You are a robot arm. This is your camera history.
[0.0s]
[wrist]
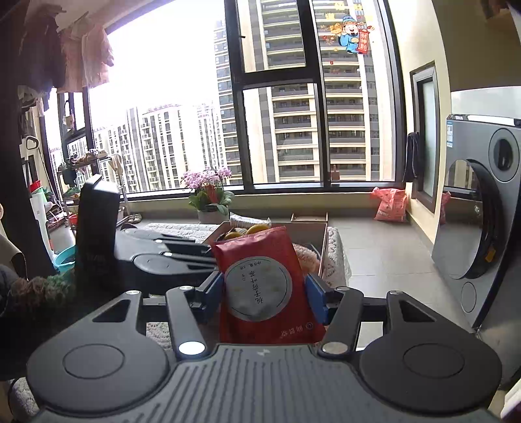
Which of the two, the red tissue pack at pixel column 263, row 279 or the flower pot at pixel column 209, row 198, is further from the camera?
the flower pot

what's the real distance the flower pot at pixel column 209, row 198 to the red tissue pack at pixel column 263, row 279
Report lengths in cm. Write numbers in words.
one hundred eighty-two centimetres

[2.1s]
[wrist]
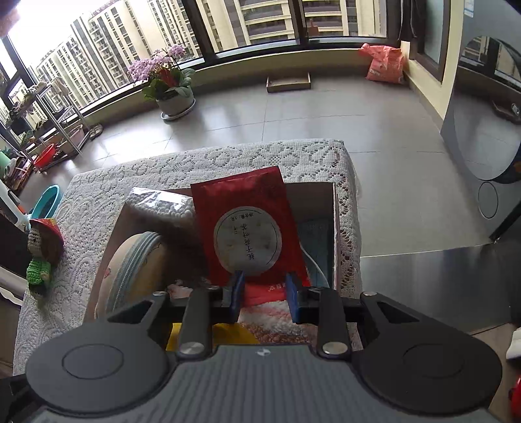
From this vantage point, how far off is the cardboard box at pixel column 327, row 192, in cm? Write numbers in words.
seventeen centimetres

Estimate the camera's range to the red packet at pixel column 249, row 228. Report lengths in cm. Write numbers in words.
sixteen centimetres

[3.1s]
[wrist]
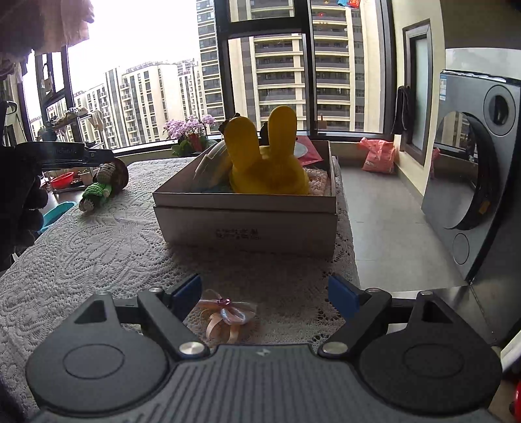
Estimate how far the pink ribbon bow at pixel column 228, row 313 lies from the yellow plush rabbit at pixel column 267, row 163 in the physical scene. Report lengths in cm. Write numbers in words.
fifteen centimetres

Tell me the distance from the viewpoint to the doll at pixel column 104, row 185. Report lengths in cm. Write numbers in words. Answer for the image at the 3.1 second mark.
forty centimetres

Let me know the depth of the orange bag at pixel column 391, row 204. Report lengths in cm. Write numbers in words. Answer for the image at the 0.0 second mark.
one hundred seventy-one centimetres

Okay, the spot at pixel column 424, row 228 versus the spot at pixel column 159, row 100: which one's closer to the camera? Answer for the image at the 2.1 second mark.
the spot at pixel column 424, row 228

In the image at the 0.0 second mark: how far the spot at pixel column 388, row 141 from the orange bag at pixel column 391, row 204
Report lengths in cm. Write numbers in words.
fifty-five centimetres

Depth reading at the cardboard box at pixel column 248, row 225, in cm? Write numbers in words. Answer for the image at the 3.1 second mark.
twenty-four centimetres

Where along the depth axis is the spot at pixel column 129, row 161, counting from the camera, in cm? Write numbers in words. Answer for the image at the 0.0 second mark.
two hundred thirty-seven centimetres

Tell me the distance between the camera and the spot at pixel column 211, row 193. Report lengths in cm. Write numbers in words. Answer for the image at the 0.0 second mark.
one hundred eighty-eight centimetres

